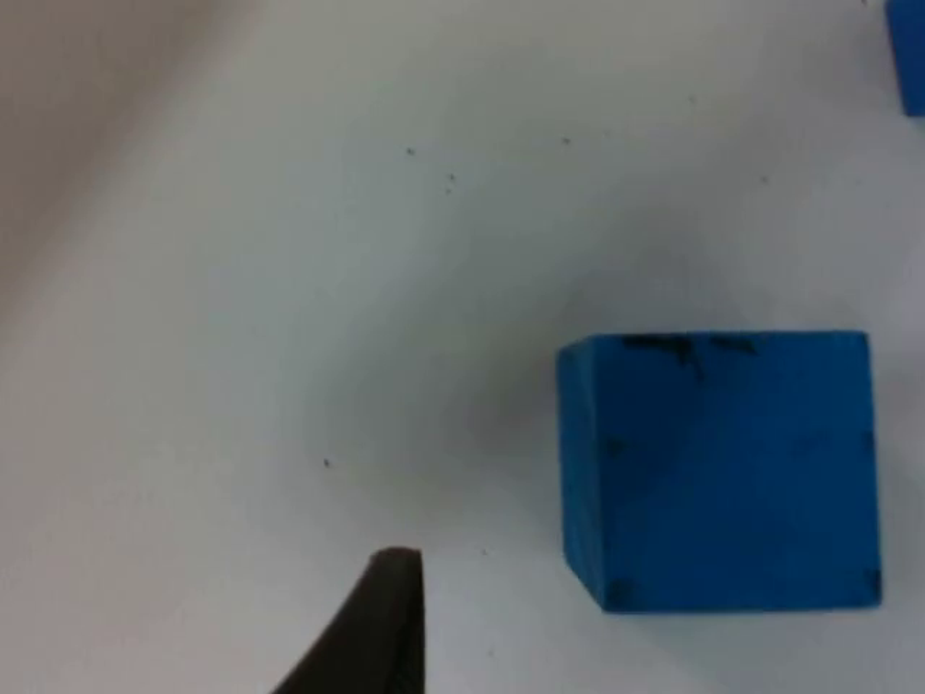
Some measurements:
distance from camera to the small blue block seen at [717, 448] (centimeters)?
Roughly 15.3 centimeters
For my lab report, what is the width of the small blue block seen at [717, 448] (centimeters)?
Roughly 6.1 centimeters
